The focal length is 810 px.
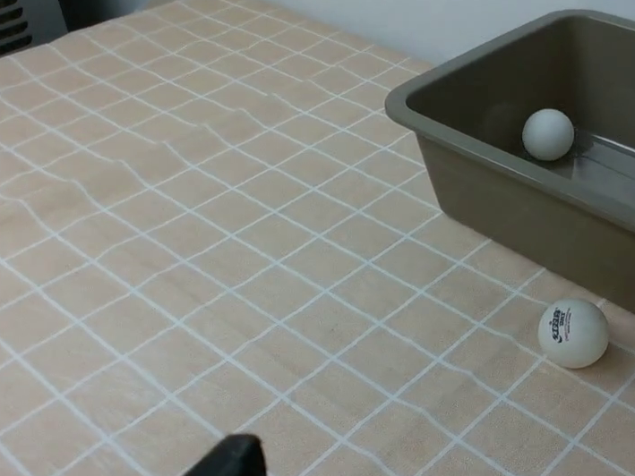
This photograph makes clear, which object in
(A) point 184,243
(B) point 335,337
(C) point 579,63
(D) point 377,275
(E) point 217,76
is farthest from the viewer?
(E) point 217,76

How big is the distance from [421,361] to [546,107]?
0.282 m

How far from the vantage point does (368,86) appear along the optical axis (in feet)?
2.564

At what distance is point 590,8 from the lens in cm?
64.3

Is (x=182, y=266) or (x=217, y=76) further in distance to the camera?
(x=217, y=76)

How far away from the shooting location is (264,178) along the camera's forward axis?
65.9 cm

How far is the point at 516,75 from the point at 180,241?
281mm

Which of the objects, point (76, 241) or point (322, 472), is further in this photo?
point (76, 241)

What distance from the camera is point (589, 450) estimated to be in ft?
1.329

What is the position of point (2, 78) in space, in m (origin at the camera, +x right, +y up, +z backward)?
(-0.304, 0.155, -0.859)

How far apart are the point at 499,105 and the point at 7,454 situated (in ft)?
1.330

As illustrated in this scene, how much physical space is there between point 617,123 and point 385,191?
0.649 feet

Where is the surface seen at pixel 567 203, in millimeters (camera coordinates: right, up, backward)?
(144, 21, -457)

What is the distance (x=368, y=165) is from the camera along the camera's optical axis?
66.1cm

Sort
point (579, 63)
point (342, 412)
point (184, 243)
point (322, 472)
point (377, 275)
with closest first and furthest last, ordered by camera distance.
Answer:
point (322, 472)
point (342, 412)
point (377, 275)
point (184, 243)
point (579, 63)

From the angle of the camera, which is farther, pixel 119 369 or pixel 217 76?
pixel 217 76

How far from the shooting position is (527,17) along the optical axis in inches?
27.29

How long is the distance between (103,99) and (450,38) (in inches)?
12.97

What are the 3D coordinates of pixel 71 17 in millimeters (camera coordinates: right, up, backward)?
(-376, 341, -1355)

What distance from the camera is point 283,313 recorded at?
52.2 cm

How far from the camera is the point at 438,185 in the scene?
566 millimetres

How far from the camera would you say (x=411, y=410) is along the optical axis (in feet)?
1.452

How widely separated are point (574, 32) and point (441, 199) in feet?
0.614
